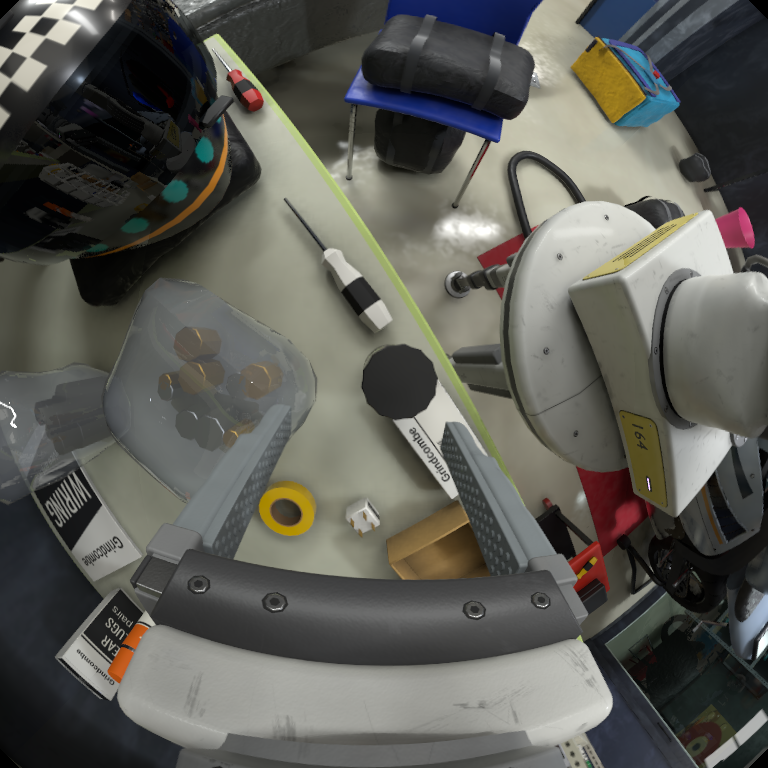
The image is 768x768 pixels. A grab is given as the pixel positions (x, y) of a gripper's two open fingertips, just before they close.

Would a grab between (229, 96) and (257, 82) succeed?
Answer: Yes

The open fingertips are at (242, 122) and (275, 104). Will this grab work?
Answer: No

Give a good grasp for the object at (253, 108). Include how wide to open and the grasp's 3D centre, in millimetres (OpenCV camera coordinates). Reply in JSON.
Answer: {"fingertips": [[229, 101], [261, 84]], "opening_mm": 48, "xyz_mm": [-180, -379, 264]}

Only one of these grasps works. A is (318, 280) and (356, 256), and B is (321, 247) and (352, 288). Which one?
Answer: A

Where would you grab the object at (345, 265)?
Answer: [[314, 273], [349, 248]]

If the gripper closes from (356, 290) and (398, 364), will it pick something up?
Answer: No

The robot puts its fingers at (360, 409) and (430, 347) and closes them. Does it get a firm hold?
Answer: Yes

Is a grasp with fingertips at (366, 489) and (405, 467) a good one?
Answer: No

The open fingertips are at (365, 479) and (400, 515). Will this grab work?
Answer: No

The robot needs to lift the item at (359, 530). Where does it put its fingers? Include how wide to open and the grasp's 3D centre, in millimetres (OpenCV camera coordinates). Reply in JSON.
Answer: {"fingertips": [[344, 522], [381, 503]], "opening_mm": 50, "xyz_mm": [-24, 146, 340]}

